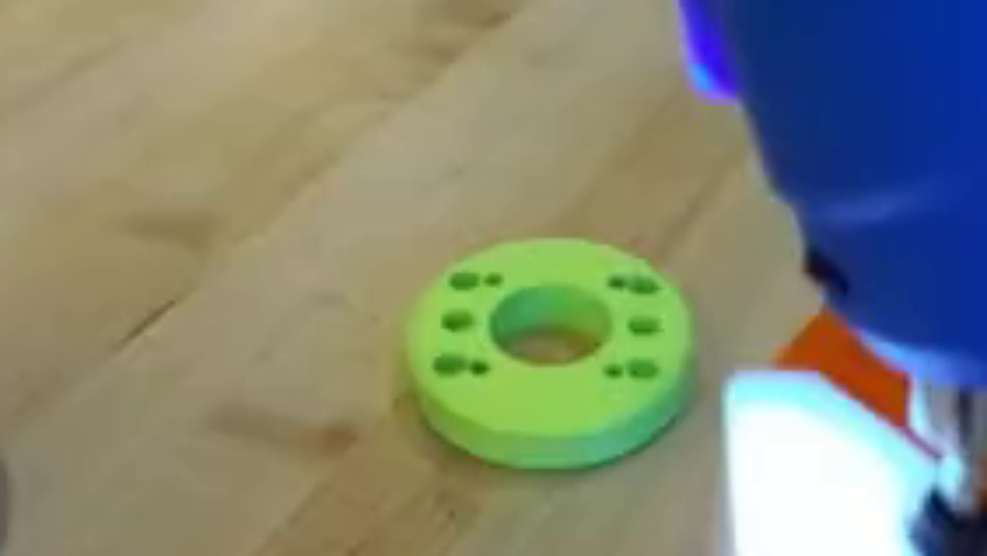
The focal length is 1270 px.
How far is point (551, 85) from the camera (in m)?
0.54
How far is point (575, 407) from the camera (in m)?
0.37
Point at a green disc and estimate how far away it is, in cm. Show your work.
Position in the image: (551, 326)
Endpoints: (407, 353), (691, 353)
Apparent span = 691 - 407 = 284 px
True span: about 8.5 cm
Distance from the camera = focal length * true span / apparent span = 1270 * 8.5 / 284 = 38.0 cm
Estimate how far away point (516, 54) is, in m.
0.56
